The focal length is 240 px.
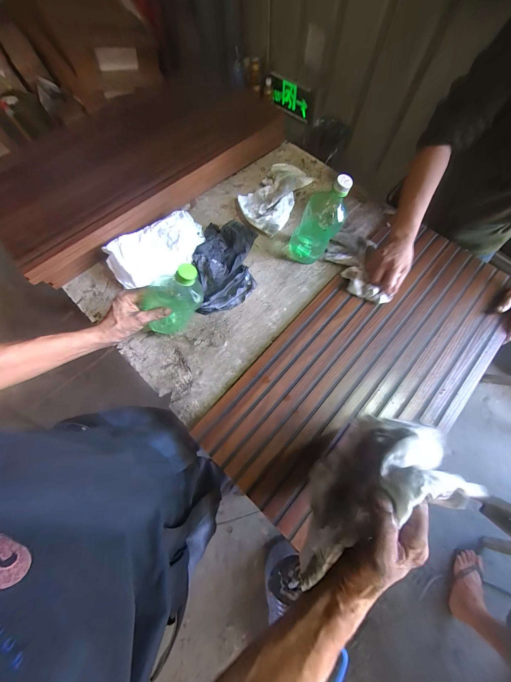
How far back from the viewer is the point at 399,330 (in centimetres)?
52.4

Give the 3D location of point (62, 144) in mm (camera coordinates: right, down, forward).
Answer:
(-489, -498, 599)

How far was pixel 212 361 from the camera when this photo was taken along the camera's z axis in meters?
0.52

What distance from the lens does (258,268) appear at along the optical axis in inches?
23.35

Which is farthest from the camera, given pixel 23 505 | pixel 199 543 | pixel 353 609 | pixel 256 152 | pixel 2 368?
pixel 256 152

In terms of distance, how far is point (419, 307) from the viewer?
54.3 centimetres

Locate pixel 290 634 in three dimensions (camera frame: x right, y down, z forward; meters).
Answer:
(0.035, 0.300, 0.242)

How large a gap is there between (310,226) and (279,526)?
1.904 ft

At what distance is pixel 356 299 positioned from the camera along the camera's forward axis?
548 millimetres

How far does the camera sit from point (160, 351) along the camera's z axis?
1.721 ft

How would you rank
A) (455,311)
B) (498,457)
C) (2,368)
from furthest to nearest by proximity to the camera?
(498,457), (455,311), (2,368)

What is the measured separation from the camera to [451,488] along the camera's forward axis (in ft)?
0.81

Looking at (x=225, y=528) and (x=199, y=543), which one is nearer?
(x=199, y=543)

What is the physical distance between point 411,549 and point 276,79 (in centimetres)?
189.4

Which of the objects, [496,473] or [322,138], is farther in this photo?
[322,138]

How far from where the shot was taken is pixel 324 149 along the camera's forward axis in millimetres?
1277

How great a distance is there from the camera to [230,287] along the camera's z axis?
1.820 feet

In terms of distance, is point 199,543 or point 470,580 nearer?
point 199,543

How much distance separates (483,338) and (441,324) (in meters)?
0.09

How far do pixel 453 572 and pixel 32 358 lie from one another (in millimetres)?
1609

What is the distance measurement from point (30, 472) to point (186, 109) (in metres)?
0.78

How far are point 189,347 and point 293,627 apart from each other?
441mm

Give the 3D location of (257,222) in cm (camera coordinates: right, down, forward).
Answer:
(0.4, -30.7, 61.5)
